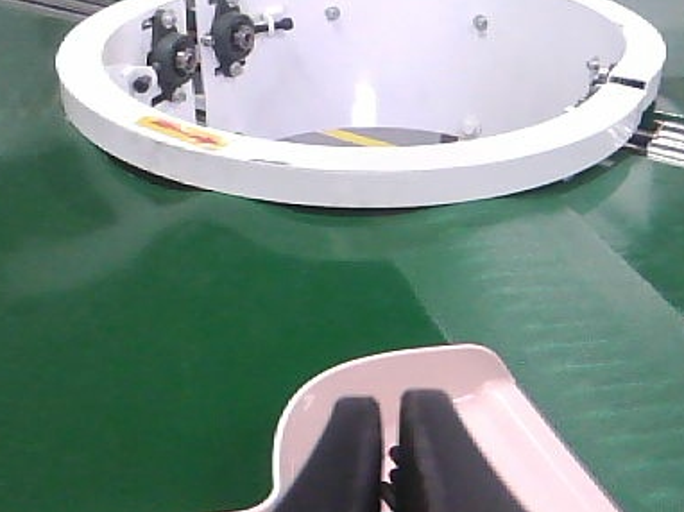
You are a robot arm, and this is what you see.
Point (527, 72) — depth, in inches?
Estimated at 43.6 inches.
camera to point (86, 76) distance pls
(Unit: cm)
Close to 78.6 centimeters.
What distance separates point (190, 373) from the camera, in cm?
Maybe 50.2 centimeters.
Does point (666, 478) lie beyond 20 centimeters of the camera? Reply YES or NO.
YES
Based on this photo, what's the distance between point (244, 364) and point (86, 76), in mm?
Close to 393 millimeters.
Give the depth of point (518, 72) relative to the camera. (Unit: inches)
The depth is 44.1 inches.
